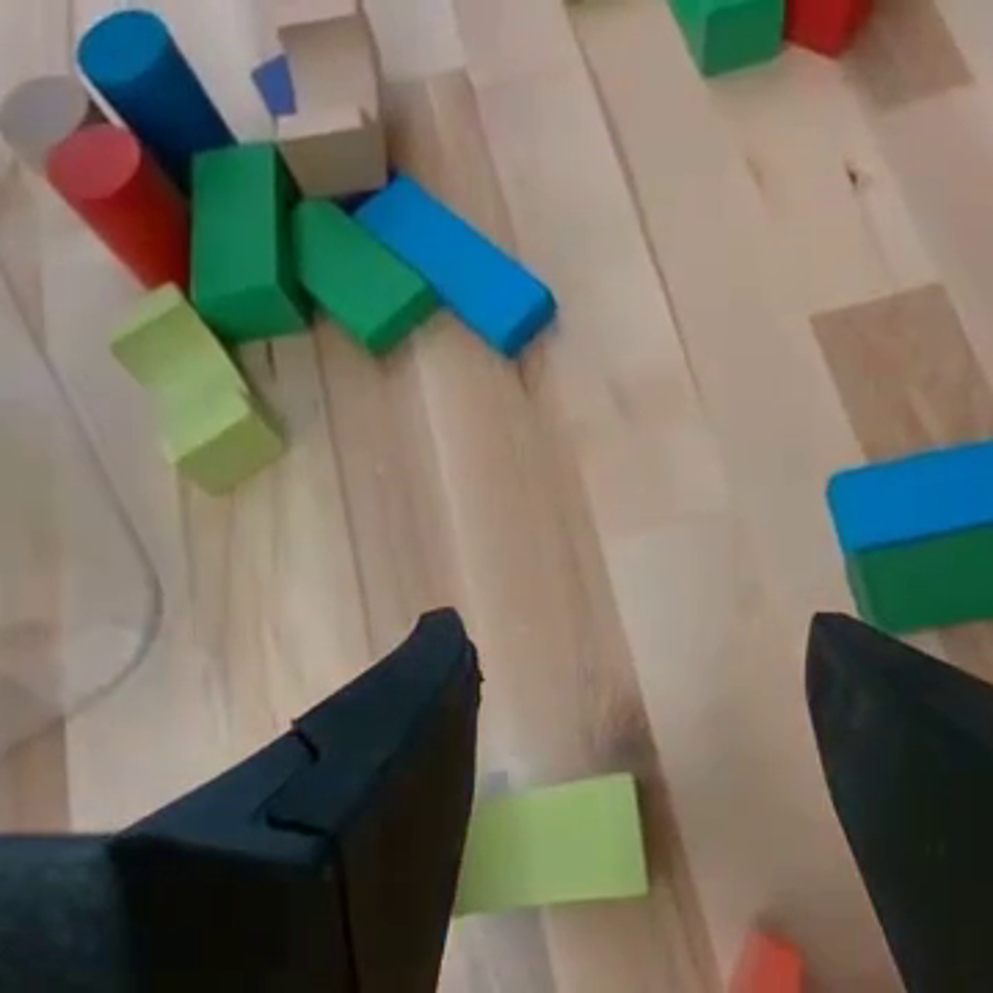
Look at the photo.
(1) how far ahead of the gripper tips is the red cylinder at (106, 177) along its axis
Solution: 19.3 cm or so.
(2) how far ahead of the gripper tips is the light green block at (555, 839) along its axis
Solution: 9.7 cm or so.
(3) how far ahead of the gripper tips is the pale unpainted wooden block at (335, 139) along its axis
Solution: 21.9 cm or so.
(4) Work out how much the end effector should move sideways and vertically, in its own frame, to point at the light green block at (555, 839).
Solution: The alignment correction needed for the light green block at (555, 839) in the end effector's frame is 1.2 cm left and 10.9 cm down.
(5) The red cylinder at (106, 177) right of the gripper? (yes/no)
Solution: No
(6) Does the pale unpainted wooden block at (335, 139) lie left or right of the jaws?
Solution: Left.
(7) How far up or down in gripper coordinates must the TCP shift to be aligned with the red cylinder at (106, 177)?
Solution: The up/down offset of the red cylinder at (106, 177) from the tool axis, in the tool frame, is 5.7 cm up.
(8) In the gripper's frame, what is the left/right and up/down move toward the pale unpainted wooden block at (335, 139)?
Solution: To center the pale unpainted wooden block at (335, 139) on the tool axis, the gripper moves 8.5 cm left and 6.9 cm up.
